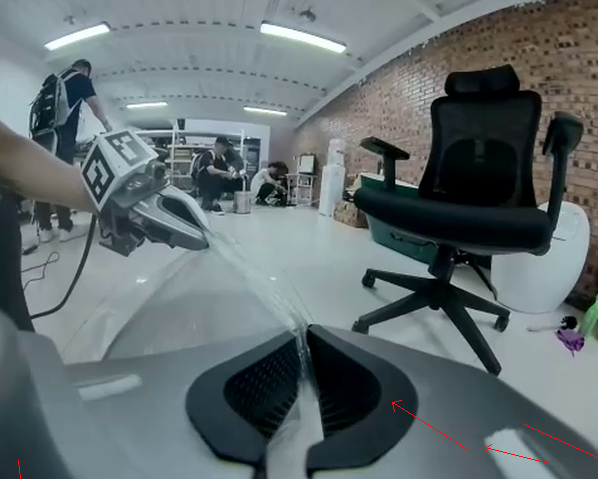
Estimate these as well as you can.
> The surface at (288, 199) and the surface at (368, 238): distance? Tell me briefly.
It's about 2.92 m.
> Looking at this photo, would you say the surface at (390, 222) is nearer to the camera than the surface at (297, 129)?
Yes
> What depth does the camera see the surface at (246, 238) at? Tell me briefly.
The camera is 1.52 m from the surface at (246, 238).
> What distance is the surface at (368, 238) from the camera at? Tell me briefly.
I'd say 1.80 m.
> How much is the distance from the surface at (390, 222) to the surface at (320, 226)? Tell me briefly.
Around 1.81 m, point to point.
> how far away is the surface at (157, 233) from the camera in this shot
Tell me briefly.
Maybe 0.21 m.
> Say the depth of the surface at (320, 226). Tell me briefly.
2.23 m, roughly.
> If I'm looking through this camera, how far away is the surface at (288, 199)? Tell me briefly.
The depth is 4.40 m.
